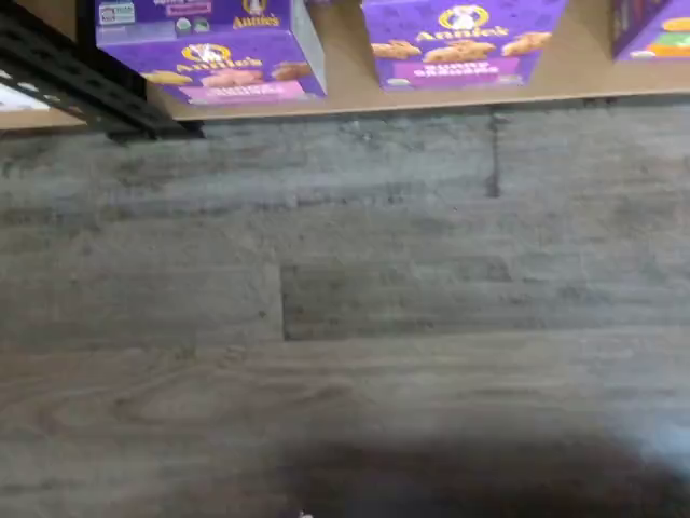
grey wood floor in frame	Yes
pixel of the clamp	Not in this picture
